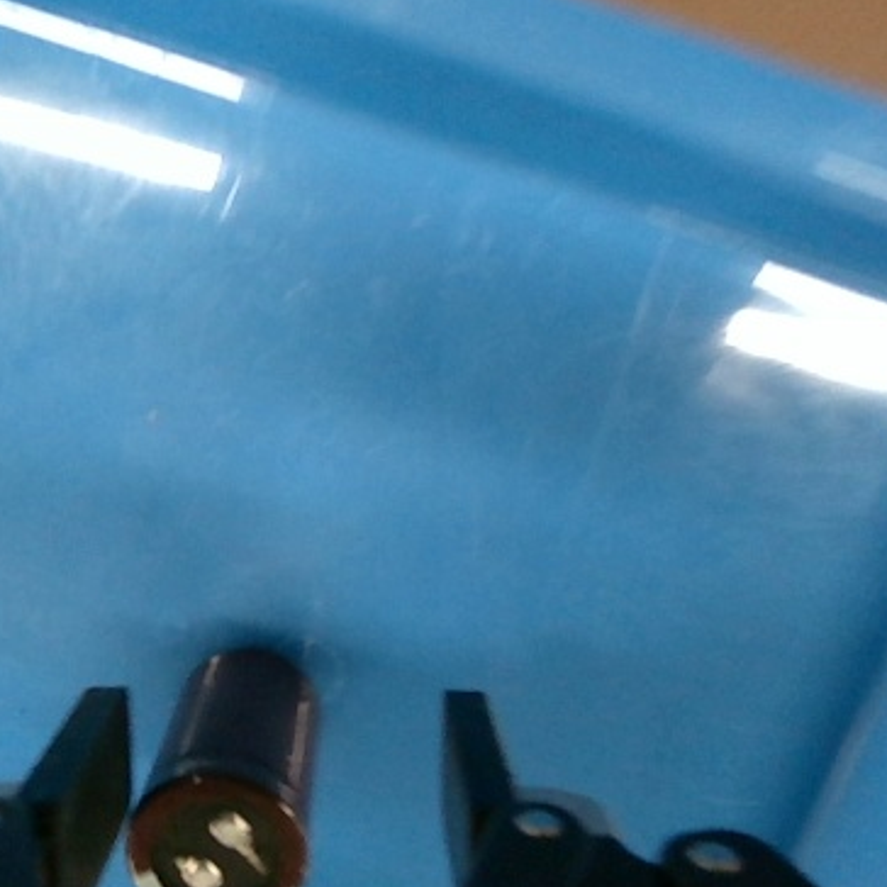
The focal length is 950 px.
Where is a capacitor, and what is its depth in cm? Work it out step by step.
Location: (230, 785)
Opposite edges: (150, 782), (311, 793)
Size in the image = √((311 − 150)² + (793 − 782)²) = 161 px
Actual size ≈ 2.7 cm
Distance from the camera = focal length × actual size / size in the image = 950 × 2.7 / 161 = 15.9 cm
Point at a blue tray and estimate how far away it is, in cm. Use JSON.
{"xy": [405, 305], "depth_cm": 18.0}
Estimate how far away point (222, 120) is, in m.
0.17
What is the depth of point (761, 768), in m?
0.20
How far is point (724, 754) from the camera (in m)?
0.20
